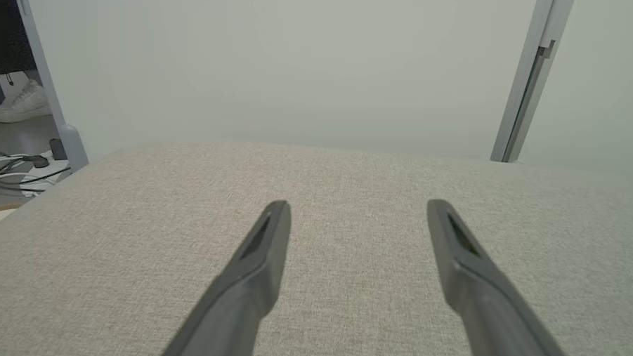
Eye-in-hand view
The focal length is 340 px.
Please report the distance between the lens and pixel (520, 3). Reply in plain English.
Roughly 590 millimetres from the viewpoint.
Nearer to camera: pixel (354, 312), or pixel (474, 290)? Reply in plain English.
That's pixel (474, 290).
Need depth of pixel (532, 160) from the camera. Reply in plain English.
Depth: 730 millimetres.
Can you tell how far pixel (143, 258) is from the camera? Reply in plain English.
277 millimetres.
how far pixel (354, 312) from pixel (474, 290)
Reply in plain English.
Roughly 168 millimetres.
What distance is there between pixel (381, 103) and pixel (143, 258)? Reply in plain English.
approx 563 millimetres
